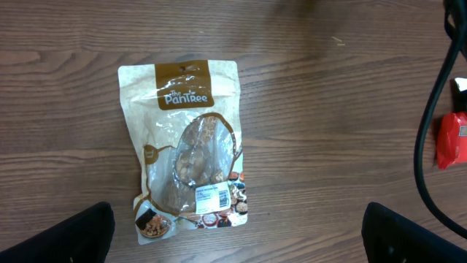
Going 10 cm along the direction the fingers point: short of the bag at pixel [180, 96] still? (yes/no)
Yes
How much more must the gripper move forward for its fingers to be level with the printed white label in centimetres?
Approx. 17.4 cm.
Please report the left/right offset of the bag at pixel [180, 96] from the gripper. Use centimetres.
From here, 6.7 cm to the left.
